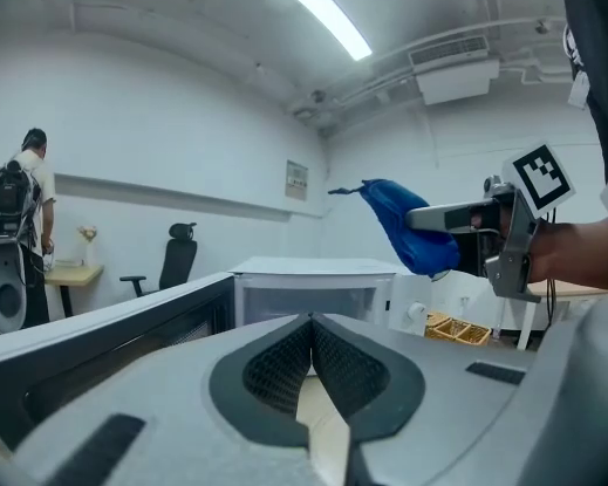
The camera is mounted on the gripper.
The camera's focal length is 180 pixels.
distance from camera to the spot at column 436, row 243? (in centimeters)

around 18.3cm

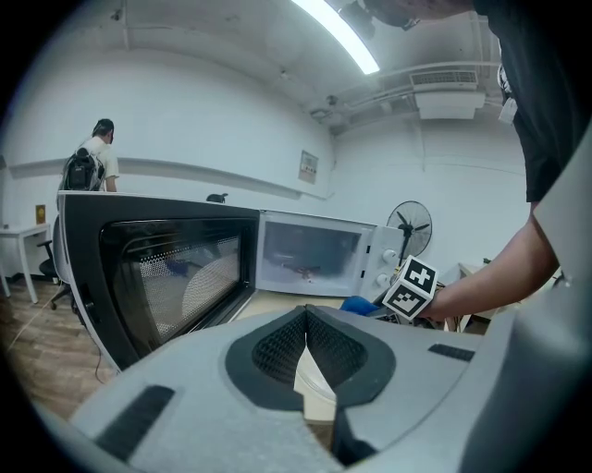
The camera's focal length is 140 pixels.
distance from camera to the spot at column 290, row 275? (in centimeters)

around 47.0cm

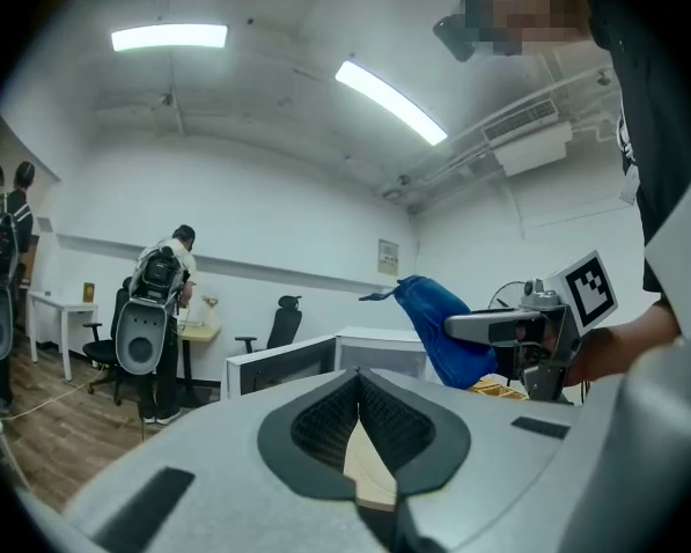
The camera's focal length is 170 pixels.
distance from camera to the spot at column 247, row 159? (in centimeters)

around 189.7cm

